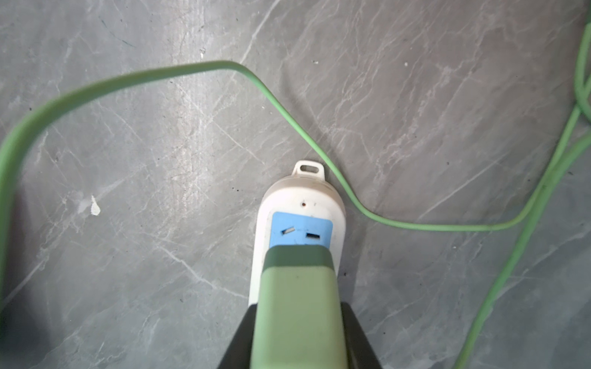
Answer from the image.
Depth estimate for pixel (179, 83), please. Approximately 6.2 in.
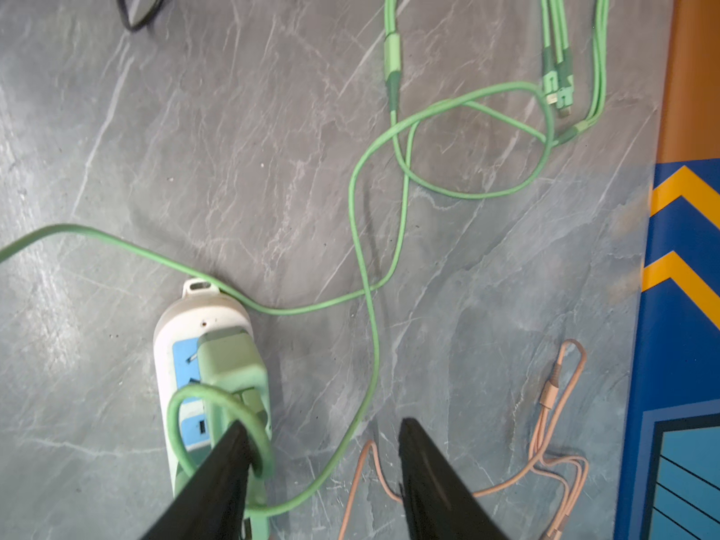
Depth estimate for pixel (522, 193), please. Approximately 10.6 in.
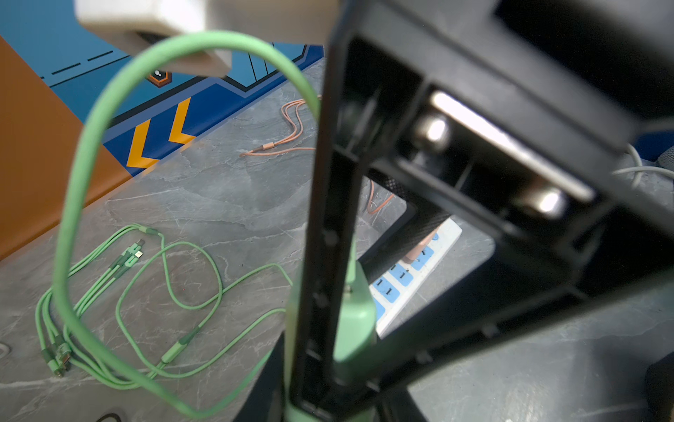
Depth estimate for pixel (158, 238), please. Approximately 13.5 in.
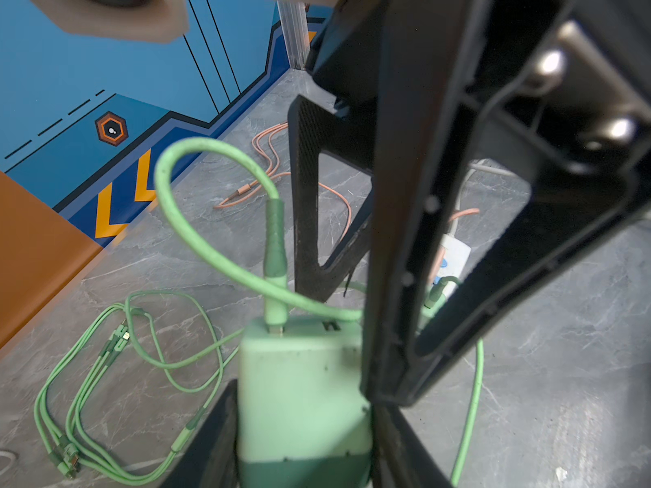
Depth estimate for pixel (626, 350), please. Approximately 10.9 in.
